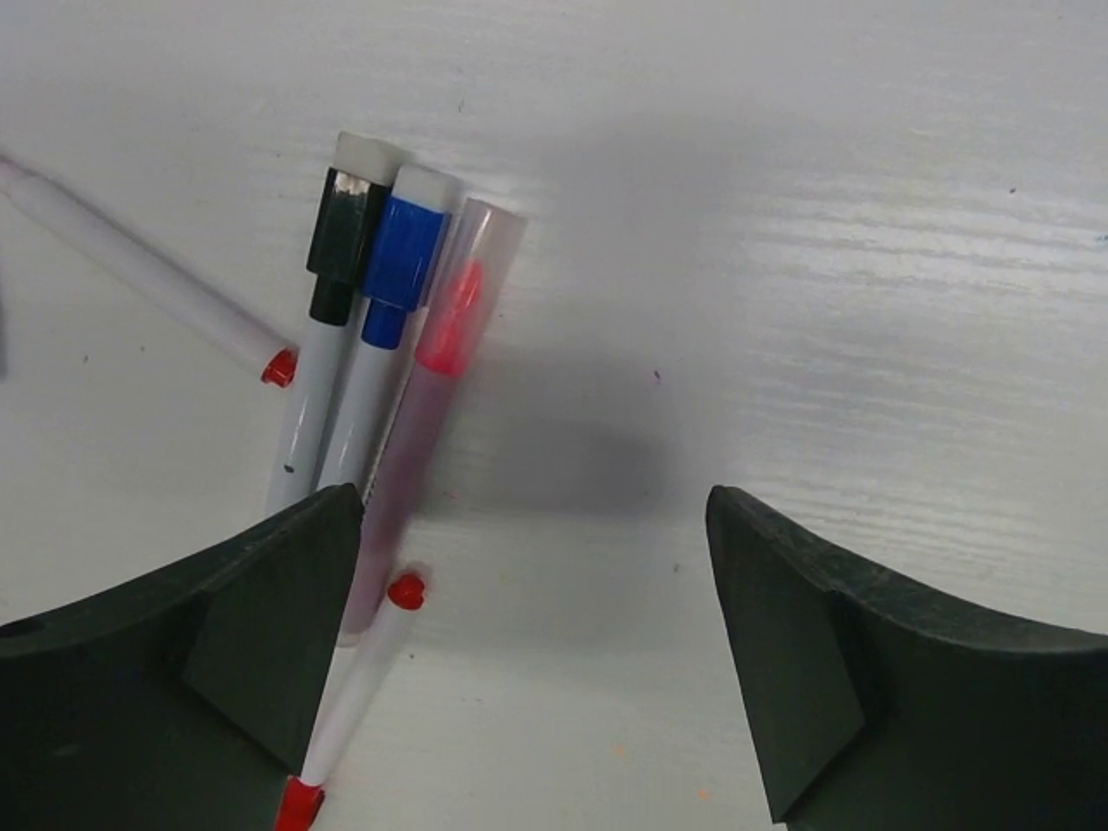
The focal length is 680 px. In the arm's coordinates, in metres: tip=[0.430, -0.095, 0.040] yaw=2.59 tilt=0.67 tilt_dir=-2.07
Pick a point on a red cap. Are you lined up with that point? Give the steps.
Red cap: at (302, 804)
Going straight down, the gripper lands at: (538, 472)
Offset right in the picture ≈ -0.070 m
Offset up in the picture ≈ -0.100 m
Picture right, in the arm's axes = (cos(yaw), sin(yaw)) = (cos(2.59), sin(2.59)) = (-0.852, 0.524)
Picture up, in the arm's axes = (-sin(yaw), cos(yaw)) = (-0.524, -0.852)
Move = offset right × picture right + offset up × picture up = -0.070 × (-0.852, 0.524) + (-0.100) × (-0.524, -0.852) = (0.112, 0.049) m
Goal = tip + move = (0.430, -0.095) + (0.112, 0.049) = (0.542, -0.046) m
Distance to move = √(0.112² + 0.049²) = 0.122 m
Lined up (within 0.02 m)? 0.122 ≥ 0.02, so no
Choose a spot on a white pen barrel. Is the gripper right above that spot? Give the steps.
White pen barrel: at (191, 302)
Going straight down, the gripper lands at: (538, 472)
Offset right in the picture ≈ -0.081 m
Offset up in the picture ≈ 0.042 m
Picture right, in the arm's axes = (cos(yaw), sin(yaw)) = (cos(2.59), sin(2.59)) = (-0.852, 0.524)
Picture up, in the arm's axes = (-sin(yaw), cos(yaw)) = (-0.524, -0.852)
Move = offset right × picture right + offset up × picture up = -0.081 × (-0.852, 0.524) + 0.042 × (-0.524, -0.852) = (0.047, -0.078) m
Goal = tip + move = (0.430, -0.095) + (0.047, -0.078) = (0.477, -0.173) m
Distance to move = √(0.047² + (-0.078)²) = 0.091 m
Lined up (within 0.02 m)? 0.091 ≥ 0.02, so no
